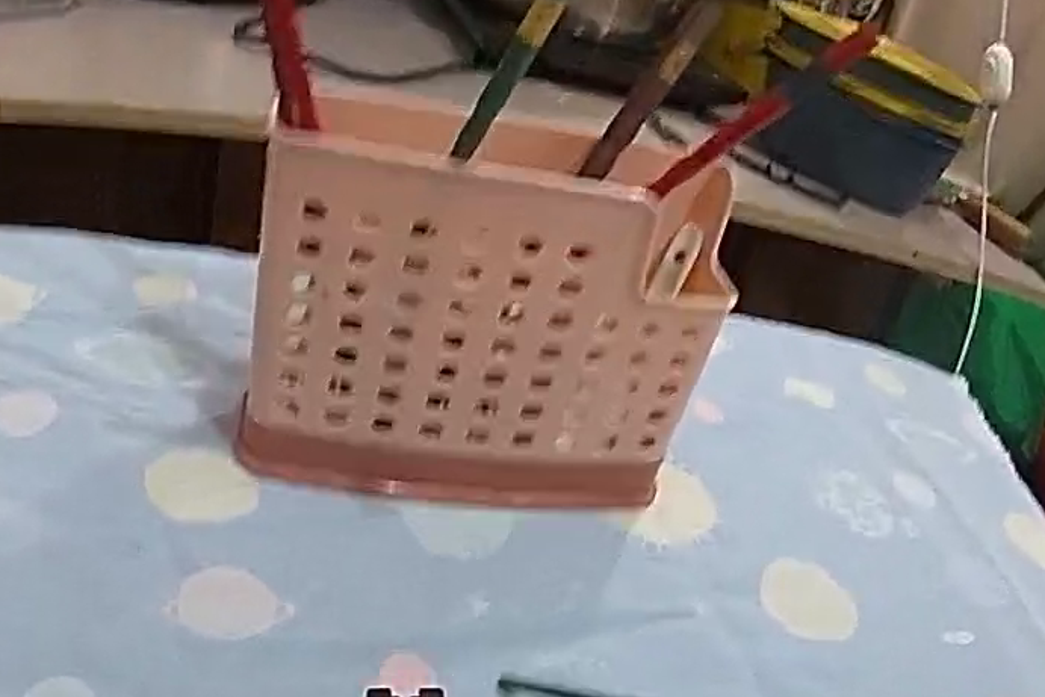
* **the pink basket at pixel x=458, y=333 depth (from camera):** 13.3 in
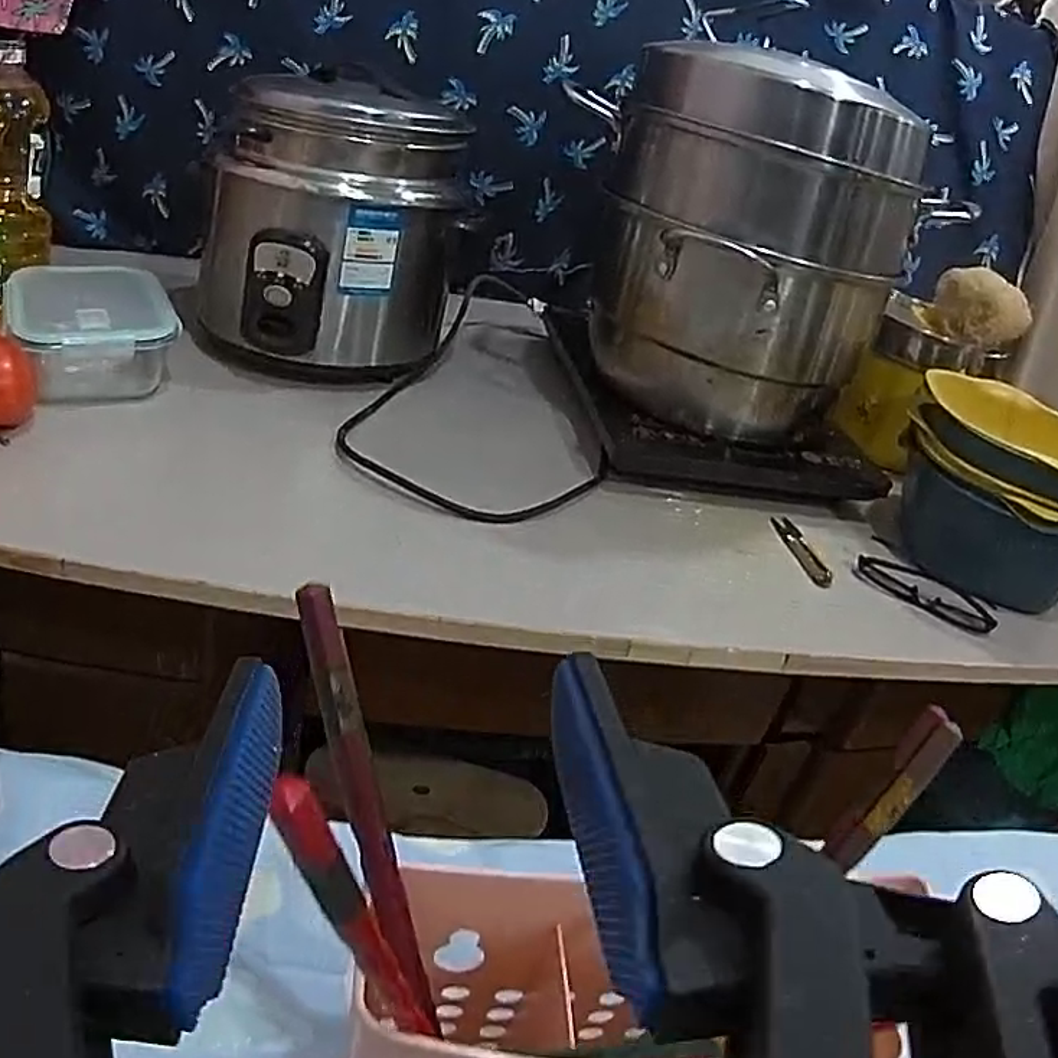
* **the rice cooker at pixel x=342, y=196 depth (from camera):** 28.3 in
